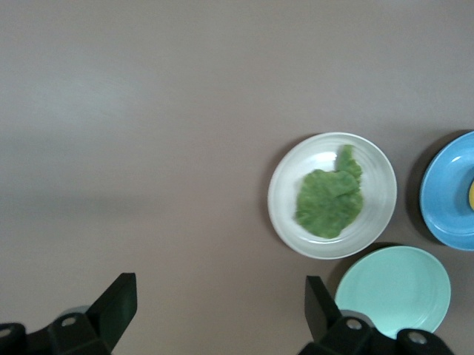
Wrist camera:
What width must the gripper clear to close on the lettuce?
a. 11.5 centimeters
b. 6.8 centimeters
a. 11.5 centimeters
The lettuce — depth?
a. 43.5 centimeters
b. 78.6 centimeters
a. 43.5 centimeters
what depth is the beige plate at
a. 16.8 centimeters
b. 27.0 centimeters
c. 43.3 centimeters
c. 43.3 centimeters
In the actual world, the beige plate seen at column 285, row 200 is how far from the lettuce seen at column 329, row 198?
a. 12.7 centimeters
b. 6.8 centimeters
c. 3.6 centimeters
b. 6.8 centimeters
